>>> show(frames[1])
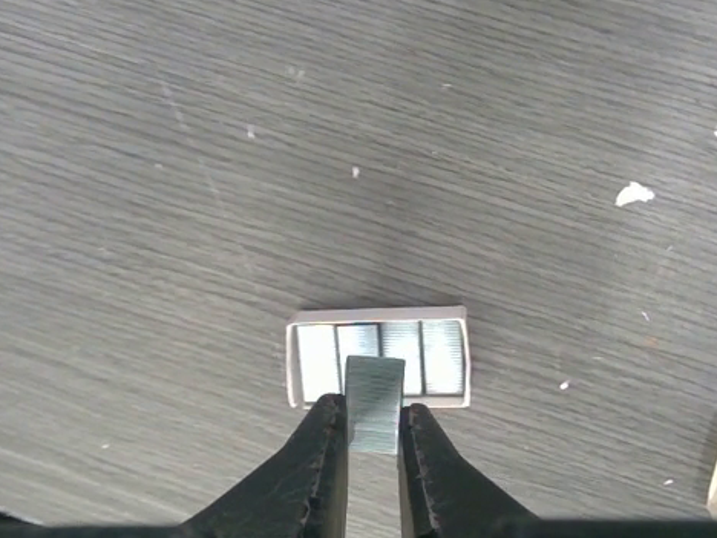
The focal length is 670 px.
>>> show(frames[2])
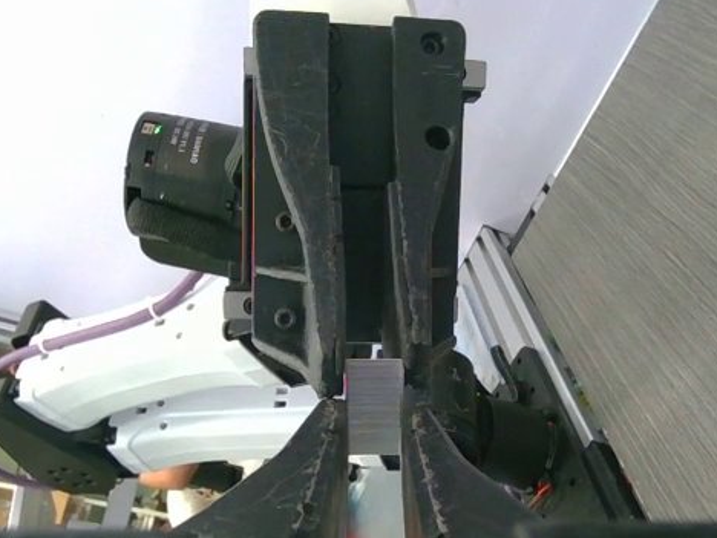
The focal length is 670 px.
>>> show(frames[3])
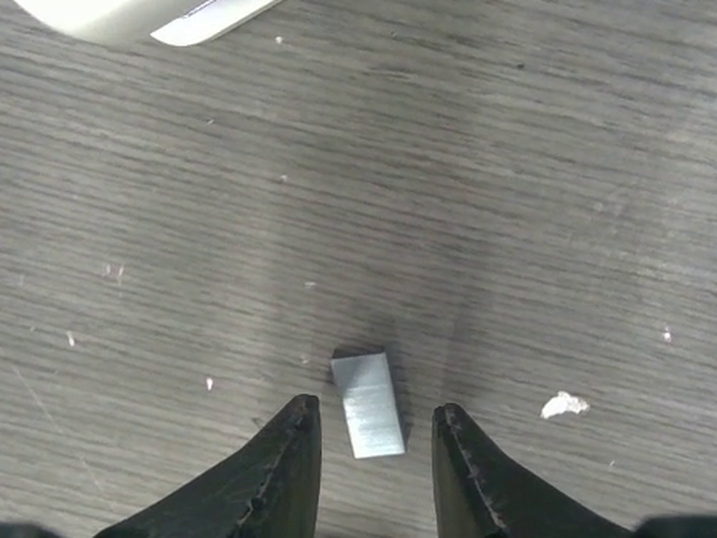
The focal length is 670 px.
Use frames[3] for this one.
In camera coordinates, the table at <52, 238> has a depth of 14.7 cm.
